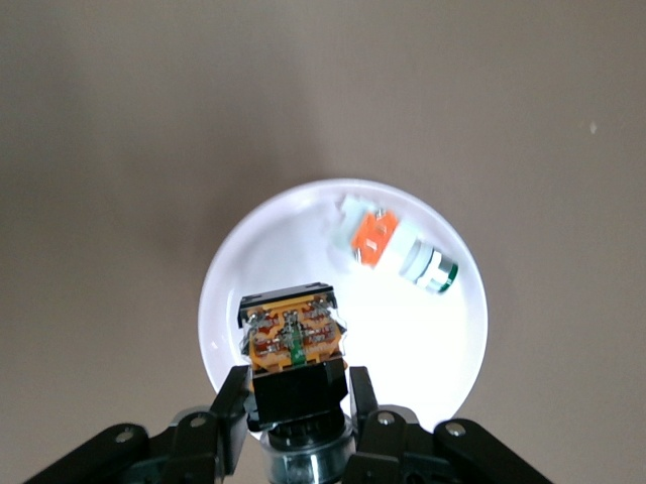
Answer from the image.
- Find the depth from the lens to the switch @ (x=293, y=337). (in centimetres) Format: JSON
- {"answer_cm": 13.6}
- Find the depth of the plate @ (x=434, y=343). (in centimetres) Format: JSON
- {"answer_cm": 26.2}
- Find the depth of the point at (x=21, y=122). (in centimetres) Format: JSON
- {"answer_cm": 25.5}
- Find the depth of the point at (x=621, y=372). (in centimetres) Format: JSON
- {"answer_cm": 27.4}
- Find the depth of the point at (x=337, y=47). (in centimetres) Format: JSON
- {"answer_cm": 25.9}
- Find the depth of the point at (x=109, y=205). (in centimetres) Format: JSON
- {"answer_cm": 25.9}
